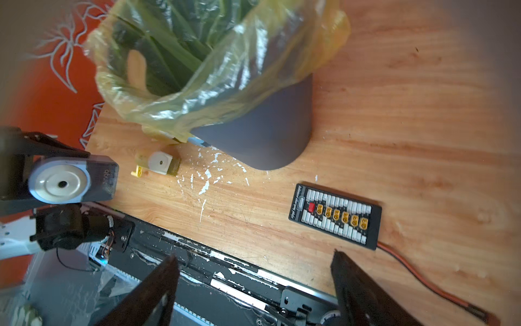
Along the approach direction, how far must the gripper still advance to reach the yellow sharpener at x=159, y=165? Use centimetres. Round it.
About 32 centimetres
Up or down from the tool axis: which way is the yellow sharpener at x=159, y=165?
Down
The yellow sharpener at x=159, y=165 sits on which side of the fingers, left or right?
Left
